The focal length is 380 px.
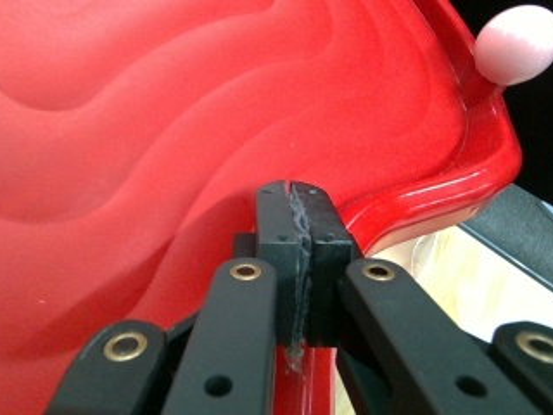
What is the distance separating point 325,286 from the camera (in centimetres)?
8.3

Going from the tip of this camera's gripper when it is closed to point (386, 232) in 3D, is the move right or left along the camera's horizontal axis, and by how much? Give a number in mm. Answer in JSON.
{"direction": "right", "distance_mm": 32}

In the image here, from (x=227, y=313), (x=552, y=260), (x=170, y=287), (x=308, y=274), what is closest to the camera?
(x=227, y=313)

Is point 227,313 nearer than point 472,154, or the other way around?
point 227,313

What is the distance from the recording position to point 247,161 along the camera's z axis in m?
0.13

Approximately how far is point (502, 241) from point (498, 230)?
45 mm

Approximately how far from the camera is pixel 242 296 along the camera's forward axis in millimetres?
66

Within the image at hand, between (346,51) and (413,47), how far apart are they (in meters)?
0.04

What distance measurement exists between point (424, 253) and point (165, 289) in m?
0.48

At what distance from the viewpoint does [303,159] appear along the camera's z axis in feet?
0.46

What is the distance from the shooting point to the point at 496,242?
141.3cm

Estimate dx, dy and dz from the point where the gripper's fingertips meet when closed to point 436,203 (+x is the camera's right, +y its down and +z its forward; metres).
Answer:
(0.054, -0.003, 0.025)

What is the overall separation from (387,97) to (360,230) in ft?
0.28

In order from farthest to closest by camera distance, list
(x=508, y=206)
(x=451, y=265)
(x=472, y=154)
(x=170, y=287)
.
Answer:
(x=508, y=206)
(x=451, y=265)
(x=472, y=154)
(x=170, y=287)

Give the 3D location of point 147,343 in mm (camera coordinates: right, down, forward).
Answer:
(-21, 22, 59)

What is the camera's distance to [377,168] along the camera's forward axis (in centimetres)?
15.2

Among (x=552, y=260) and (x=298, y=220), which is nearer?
(x=298, y=220)

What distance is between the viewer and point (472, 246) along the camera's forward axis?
21.45 inches

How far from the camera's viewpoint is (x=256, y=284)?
0.227ft

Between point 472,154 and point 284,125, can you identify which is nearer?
point 284,125

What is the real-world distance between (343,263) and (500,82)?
14.2 cm

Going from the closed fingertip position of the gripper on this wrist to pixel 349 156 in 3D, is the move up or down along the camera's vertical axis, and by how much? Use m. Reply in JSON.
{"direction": "up", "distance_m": 0.022}

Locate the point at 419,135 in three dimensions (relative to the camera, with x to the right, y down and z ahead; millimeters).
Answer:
(62, -31, 168)

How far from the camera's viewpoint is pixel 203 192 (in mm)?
122

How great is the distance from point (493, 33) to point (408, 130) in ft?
0.17

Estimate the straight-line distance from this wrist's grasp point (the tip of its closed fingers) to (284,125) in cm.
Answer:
4.5

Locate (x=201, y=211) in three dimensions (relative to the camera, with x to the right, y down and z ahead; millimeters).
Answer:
(-24, 1, 120)
